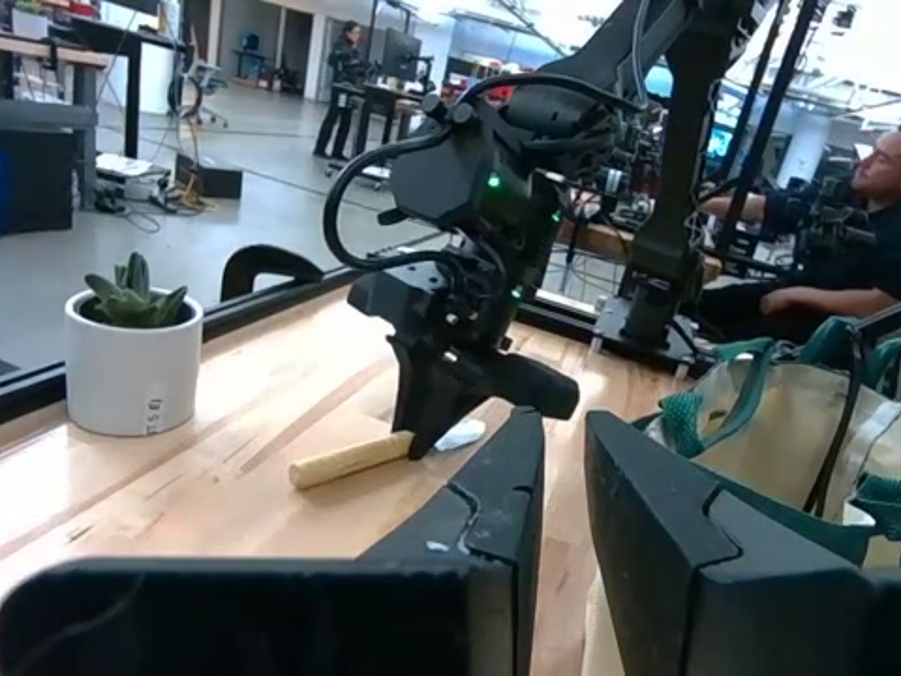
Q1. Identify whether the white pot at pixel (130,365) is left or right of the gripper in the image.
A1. Left.

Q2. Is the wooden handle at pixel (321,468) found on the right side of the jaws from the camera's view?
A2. No.

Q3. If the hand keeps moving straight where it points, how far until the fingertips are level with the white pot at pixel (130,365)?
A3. 25 cm.

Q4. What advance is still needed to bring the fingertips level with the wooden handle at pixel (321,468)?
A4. 24 cm.

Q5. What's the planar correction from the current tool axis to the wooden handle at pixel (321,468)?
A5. Left: 13 cm; down: 15 cm.

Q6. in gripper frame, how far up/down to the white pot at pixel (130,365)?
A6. Down: 9 cm.

